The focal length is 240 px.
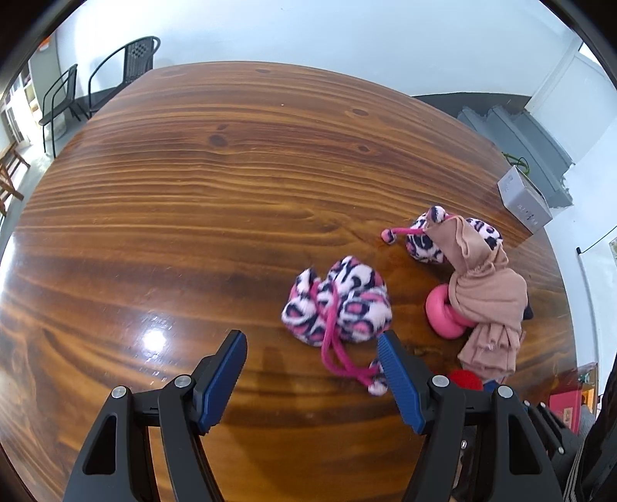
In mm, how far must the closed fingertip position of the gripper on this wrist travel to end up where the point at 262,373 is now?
45

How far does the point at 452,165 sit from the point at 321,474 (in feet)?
1.383

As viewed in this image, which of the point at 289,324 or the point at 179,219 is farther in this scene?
the point at 179,219

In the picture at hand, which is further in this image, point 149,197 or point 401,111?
point 401,111

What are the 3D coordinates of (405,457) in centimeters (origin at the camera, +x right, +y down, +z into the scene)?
(7.0, 14.0, 12.9)

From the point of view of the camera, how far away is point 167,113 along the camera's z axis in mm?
235

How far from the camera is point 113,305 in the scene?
13.3cm

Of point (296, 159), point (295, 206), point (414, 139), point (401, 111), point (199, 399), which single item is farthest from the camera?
point (401, 111)

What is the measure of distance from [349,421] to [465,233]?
0.481ft

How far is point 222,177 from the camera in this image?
0.656 feet

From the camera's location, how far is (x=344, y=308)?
0.130 meters

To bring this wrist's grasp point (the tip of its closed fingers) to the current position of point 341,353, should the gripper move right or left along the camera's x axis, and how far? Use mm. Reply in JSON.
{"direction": "right", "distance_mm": 19}

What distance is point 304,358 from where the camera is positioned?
0.150 metres

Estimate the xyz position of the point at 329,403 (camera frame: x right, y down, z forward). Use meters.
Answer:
(0.012, 0.087, 0.140)

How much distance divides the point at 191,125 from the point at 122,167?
0.100 meters

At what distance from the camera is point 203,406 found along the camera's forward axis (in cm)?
6.5

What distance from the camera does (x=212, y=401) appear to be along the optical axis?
0.230ft

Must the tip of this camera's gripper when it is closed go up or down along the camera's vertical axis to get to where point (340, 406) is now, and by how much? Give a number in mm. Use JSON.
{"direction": "down", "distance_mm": 56}

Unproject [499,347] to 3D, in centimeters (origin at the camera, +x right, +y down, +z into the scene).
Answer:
(13.1, 5.3, 12.2)

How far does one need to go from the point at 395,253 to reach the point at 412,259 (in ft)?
0.060

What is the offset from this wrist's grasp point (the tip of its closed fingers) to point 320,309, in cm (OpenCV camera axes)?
(0.5, -1.3, 0.5)

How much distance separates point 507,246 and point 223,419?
0.390 meters

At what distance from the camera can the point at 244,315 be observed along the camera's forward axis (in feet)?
0.507

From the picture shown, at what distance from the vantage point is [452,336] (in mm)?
165

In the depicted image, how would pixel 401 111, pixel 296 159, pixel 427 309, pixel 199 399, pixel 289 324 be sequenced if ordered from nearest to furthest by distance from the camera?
pixel 199 399 < pixel 289 324 < pixel 427 309 < pixel 296 159 < pixel 401 111

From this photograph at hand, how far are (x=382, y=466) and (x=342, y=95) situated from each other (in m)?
0.493
